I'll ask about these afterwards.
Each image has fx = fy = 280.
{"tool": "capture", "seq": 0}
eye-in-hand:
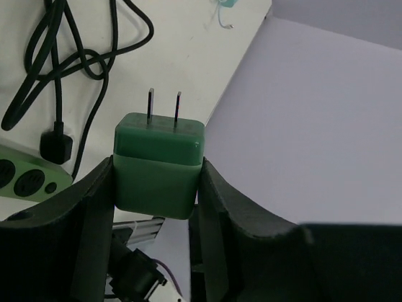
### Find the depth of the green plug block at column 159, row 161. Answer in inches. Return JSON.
{"answer_in": 4.9}

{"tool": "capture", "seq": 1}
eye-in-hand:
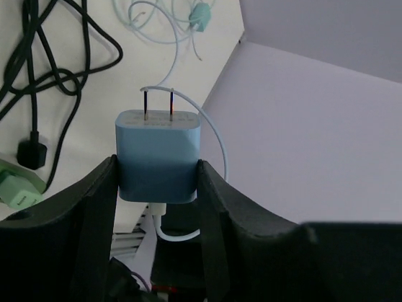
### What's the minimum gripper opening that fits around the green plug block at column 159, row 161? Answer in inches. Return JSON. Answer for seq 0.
{"answer_in": 1.5}

